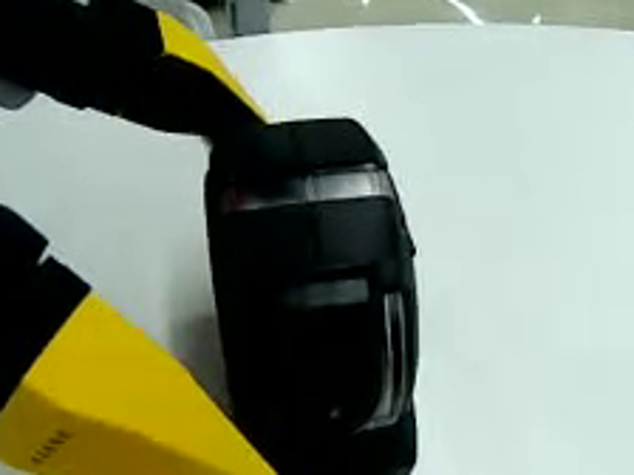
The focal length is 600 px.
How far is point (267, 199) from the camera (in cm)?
12.9
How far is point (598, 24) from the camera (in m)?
2.29
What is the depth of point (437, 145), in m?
0.28
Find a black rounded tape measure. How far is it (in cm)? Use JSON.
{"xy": [312, 303], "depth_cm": 12.3}
